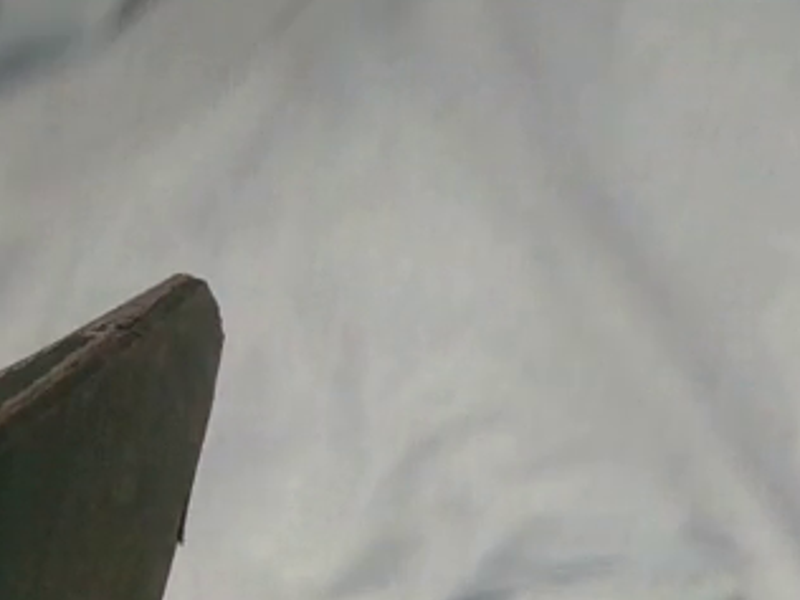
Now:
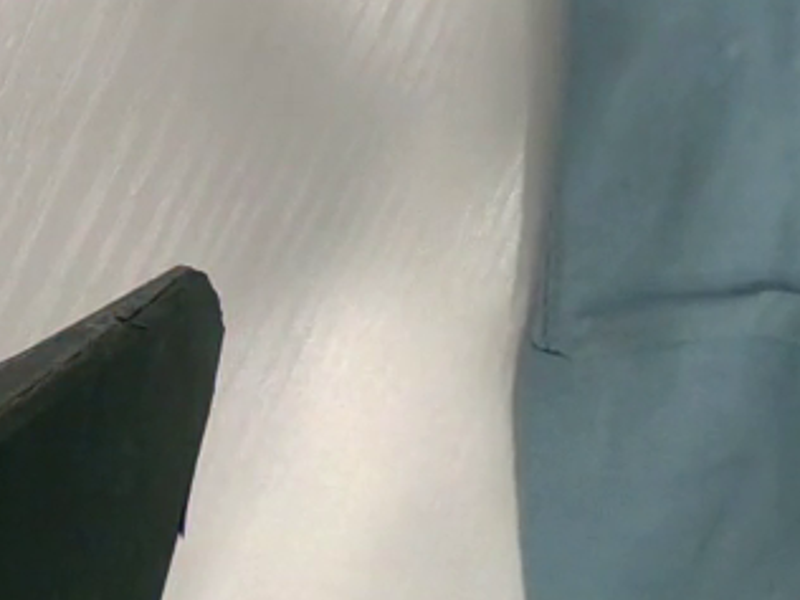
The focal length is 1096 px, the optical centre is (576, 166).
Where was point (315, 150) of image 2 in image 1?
out of view
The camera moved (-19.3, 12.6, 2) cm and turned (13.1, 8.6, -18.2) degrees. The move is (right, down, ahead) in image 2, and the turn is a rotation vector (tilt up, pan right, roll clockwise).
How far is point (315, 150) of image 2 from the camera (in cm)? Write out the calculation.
In image 1: out of view, so can't triangulate
Depth ≈ 18.8 cm
